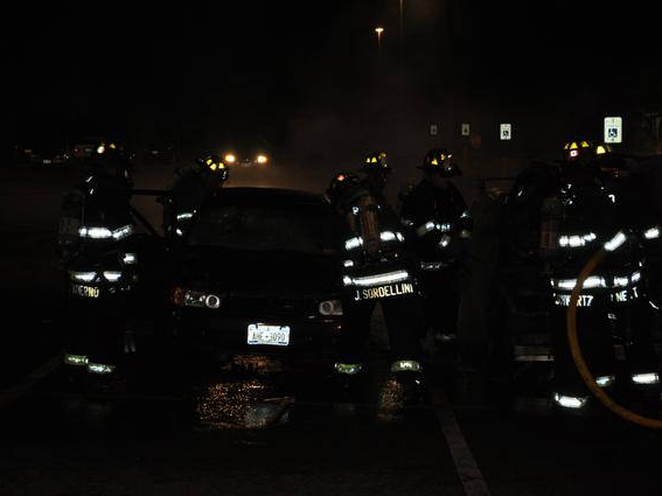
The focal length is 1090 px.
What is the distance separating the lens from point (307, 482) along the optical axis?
558 centimetres

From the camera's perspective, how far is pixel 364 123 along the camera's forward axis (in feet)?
217

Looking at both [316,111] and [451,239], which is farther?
[316,111]

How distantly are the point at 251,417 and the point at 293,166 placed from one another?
50815 millimetres

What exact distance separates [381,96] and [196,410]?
193 ft

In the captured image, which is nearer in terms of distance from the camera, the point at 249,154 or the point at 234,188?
the point at 234,188

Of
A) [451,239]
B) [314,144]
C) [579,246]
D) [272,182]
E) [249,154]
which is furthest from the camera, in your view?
[314,144]

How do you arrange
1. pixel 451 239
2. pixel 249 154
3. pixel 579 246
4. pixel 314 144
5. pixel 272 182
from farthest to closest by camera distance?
pixel 314 144
pixel 249 154
pixel 272 182
pixel 451 239
pixel 579 246

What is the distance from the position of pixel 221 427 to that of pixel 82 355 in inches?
55.2

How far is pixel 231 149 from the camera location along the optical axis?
59.3 meters

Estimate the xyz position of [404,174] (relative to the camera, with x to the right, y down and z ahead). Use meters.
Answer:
(3.06, -3.06, 45.37)

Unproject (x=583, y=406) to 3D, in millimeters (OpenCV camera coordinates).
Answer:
(1609, 1013, 6956)

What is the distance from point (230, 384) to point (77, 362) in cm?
116

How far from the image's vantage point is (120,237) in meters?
7.75

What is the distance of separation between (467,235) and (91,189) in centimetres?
344

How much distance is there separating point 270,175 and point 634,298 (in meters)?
41.8

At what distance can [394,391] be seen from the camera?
26.3ft

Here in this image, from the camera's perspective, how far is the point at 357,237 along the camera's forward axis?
754 cm

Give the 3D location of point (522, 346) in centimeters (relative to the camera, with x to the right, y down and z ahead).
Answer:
(143, 73, 815)

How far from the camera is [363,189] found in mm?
7465

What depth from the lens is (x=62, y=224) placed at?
7638 millimetres

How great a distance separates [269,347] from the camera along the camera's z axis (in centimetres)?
792

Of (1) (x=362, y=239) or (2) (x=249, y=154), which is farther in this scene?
(2) (x=249, y=154)
